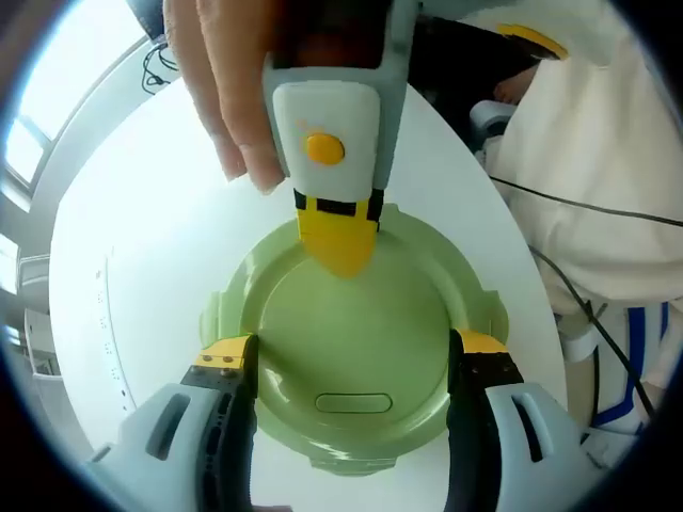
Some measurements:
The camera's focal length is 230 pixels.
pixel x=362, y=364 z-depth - 11 cm
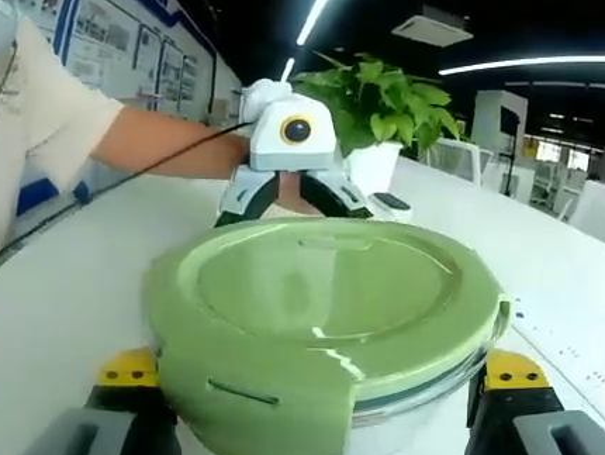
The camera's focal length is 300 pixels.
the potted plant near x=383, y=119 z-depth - 51 cm
